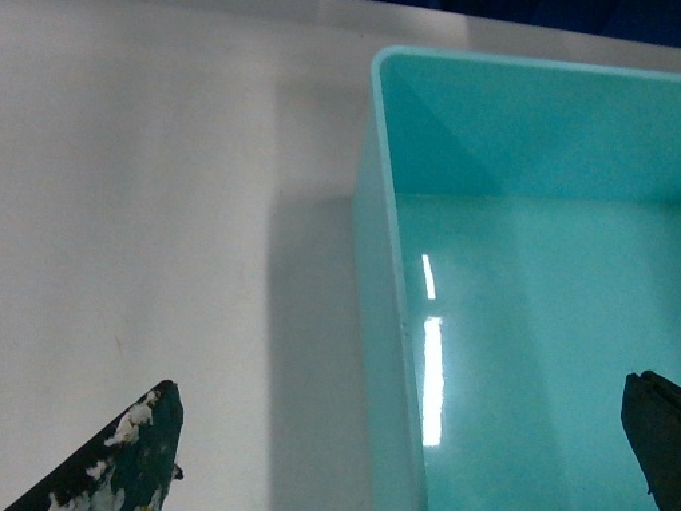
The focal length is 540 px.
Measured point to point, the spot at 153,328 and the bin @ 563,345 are 20.3 cm apart.
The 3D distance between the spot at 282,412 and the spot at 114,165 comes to 15.4 cm.
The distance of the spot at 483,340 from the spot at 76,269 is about 19.8 cm.
